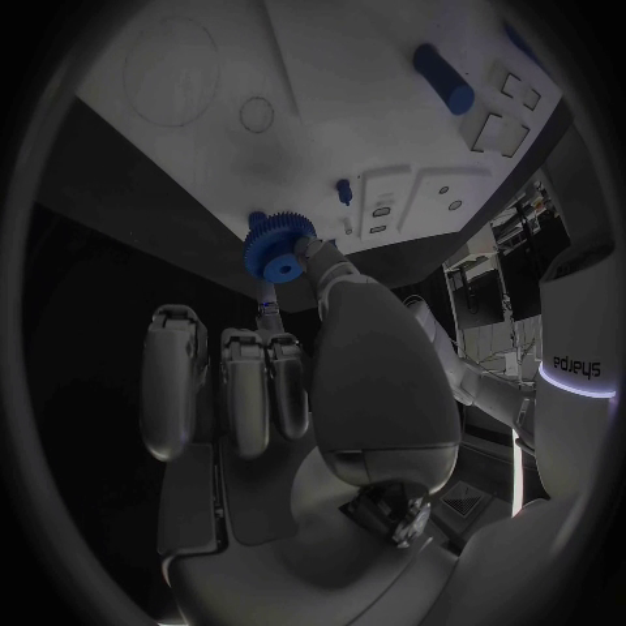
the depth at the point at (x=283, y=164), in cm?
around 13.1 centimeters
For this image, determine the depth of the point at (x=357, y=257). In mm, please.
around 338 millimeters
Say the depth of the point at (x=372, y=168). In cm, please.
around 14.5 centimeters
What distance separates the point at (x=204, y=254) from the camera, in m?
around 0.230 meters
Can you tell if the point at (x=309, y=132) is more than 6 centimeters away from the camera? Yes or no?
yes
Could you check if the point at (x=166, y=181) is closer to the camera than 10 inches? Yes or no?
yes
